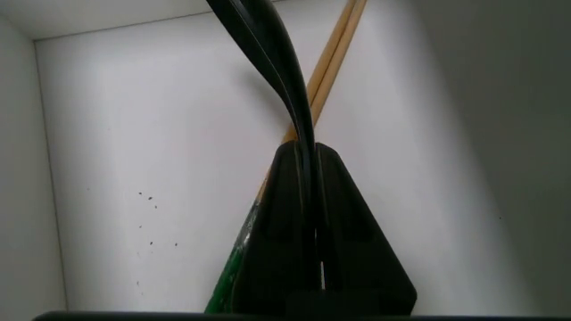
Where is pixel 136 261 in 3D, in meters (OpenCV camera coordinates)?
(-0.080, 0.056, 0.159)

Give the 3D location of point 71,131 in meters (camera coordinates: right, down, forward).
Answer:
(-0.127, -0.017, 0.173)

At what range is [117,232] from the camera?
162mm

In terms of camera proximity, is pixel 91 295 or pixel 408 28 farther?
pixel 408 28

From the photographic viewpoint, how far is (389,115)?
7.45 inches

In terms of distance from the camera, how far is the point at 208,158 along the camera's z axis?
0.169m

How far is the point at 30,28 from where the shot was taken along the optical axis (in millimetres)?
175

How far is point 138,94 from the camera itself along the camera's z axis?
177 mm

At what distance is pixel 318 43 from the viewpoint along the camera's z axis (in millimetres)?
193

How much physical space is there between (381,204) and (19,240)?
193 mm

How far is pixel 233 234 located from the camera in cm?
16.3

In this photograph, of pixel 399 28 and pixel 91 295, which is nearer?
pixel 91 295

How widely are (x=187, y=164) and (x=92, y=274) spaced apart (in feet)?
0.258

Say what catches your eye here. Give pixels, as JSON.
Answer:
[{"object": "black spoon", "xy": [267, 45]}]

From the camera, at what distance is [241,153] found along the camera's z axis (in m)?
0.171

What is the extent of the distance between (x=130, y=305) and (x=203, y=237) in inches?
2.05

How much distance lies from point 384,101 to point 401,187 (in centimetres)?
5.7
